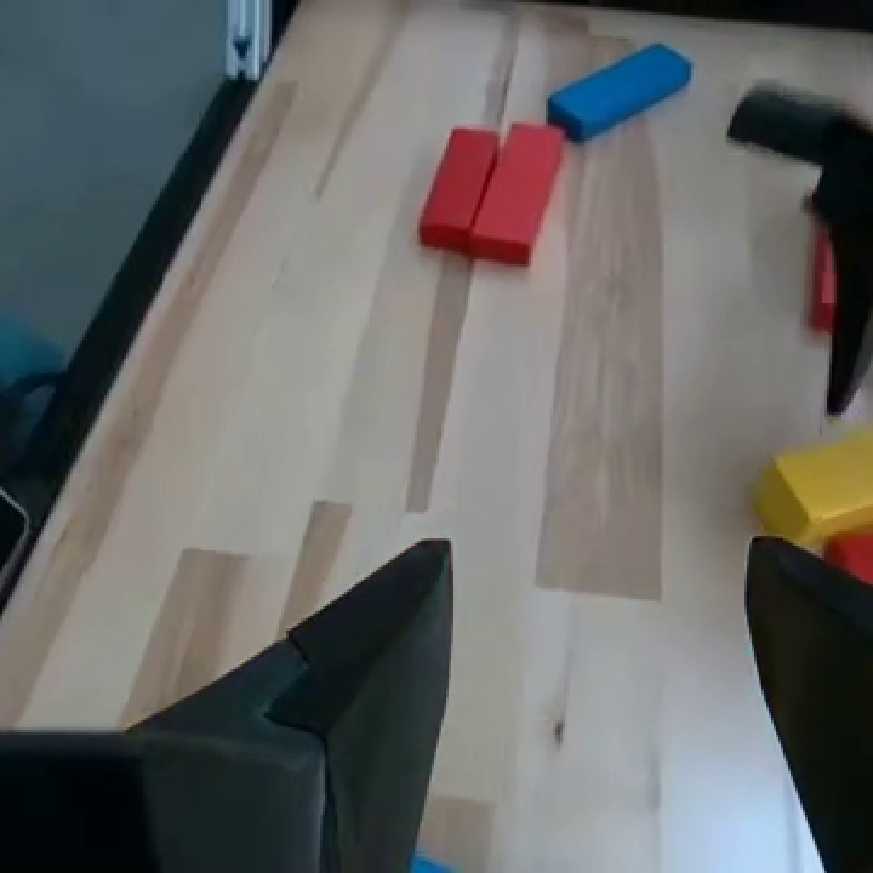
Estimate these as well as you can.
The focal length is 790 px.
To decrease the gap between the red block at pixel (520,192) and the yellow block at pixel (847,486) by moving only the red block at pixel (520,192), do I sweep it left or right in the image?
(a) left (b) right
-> b
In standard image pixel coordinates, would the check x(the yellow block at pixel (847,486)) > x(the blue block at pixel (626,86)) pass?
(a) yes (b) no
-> a
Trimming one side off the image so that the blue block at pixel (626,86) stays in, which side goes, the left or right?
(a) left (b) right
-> a
